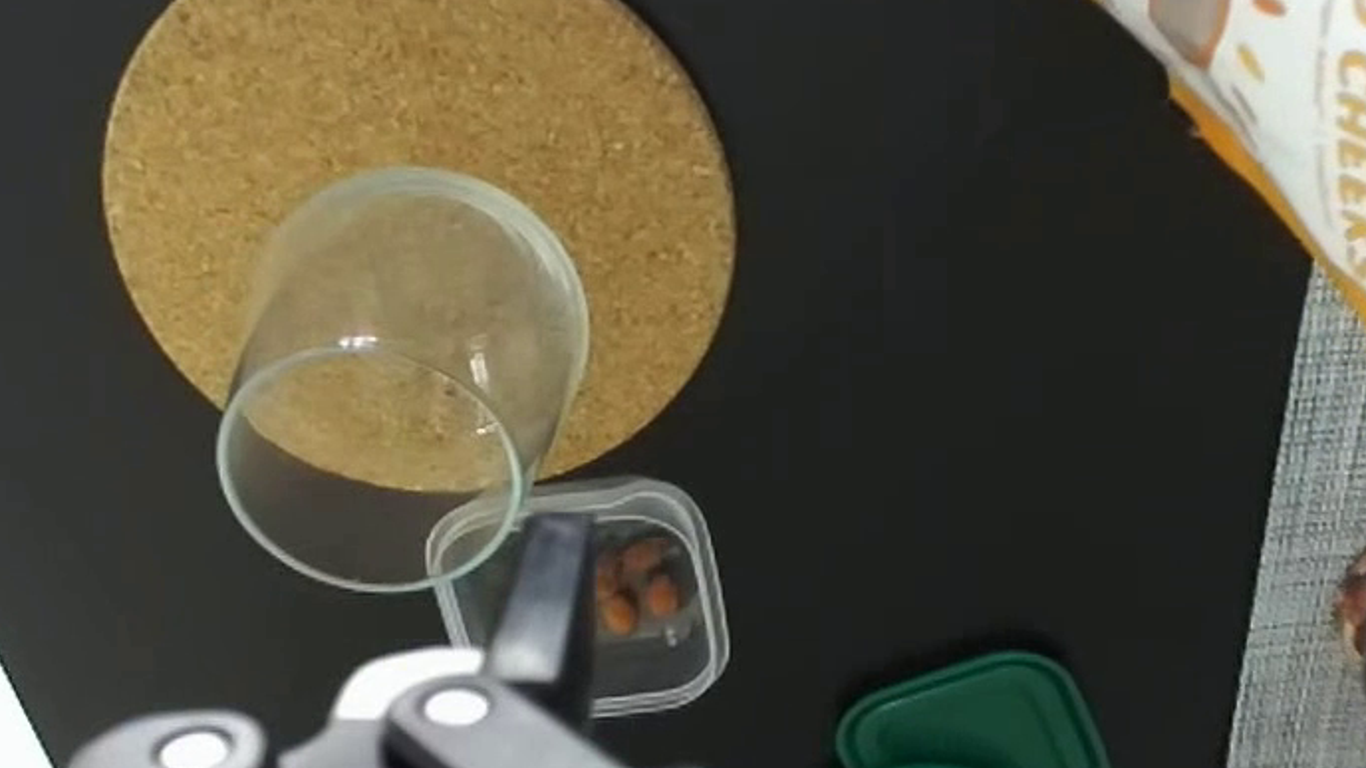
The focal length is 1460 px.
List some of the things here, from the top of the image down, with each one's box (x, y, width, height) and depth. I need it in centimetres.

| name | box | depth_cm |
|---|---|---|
| clear drinking glass | [216, 167, 372, 424] | 33.9 |
| clear plastic container | [427, 478, 302, 240] | 50.3 |

